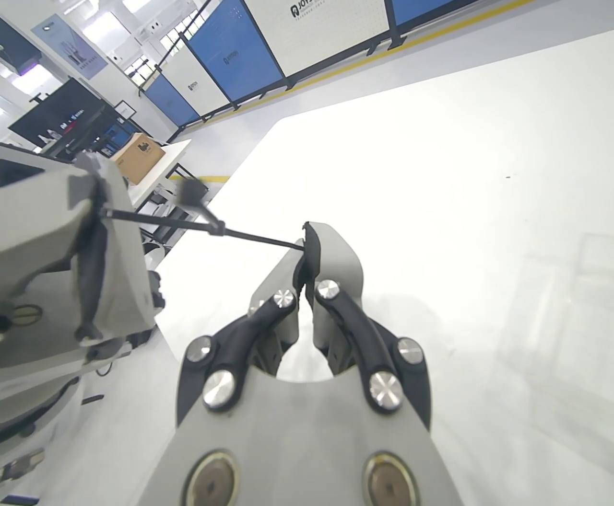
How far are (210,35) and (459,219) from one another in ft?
11.93

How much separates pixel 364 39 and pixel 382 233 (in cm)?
249.4

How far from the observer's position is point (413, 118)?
0.33m

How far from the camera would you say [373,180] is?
30.6cm

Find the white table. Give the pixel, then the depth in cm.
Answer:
[432,190], 25.0 cm

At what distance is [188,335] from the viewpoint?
12.68 inches

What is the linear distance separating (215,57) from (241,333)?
3810mm

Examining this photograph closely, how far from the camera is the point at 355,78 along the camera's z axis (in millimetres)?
1871

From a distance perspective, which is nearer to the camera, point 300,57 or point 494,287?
point 494,287

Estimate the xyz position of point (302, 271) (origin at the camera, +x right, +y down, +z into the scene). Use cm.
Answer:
(-0.3, 1.5, 11.0)

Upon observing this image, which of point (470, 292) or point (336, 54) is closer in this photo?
point (470, 292)

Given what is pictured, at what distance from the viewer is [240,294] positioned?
1.037 ft

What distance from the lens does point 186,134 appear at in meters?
3.95

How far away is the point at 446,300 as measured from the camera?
186 millimetres

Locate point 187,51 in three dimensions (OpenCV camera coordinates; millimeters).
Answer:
(-1661, -2582, 2877)

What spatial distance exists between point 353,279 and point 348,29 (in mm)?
2654

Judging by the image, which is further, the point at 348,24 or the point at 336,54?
the point at 336,54

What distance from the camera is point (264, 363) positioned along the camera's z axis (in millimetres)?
78
